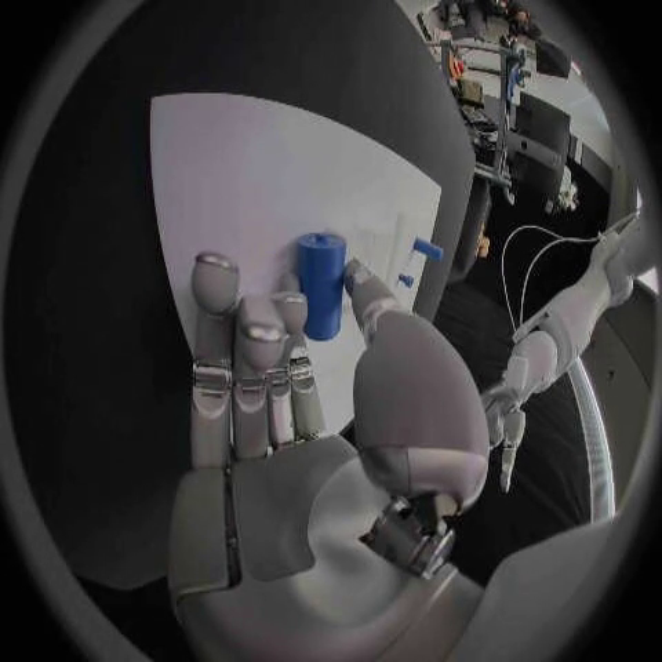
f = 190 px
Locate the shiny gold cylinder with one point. I don't see a shiny gold cylinder.
Please report the distance between the lens and the cylinder at (322, 283). 0.123 m
